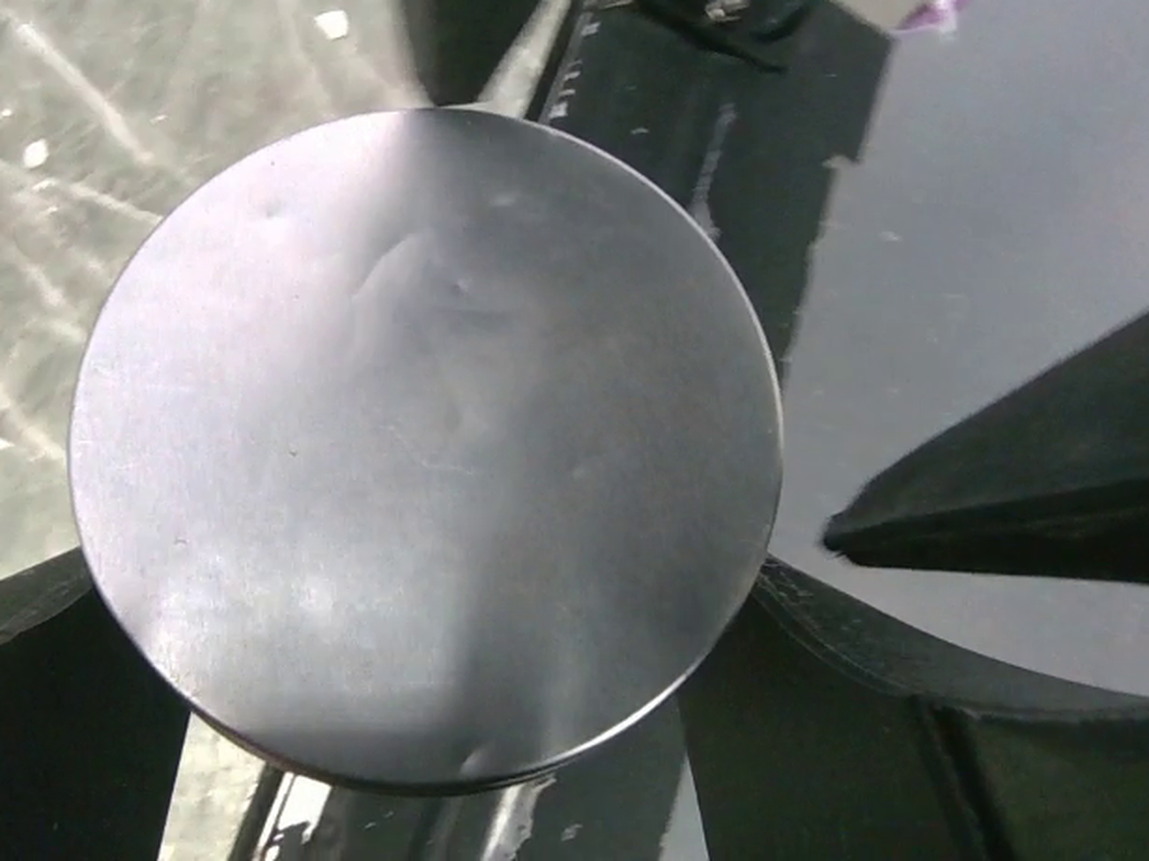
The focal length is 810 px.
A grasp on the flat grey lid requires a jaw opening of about eight centimetres.
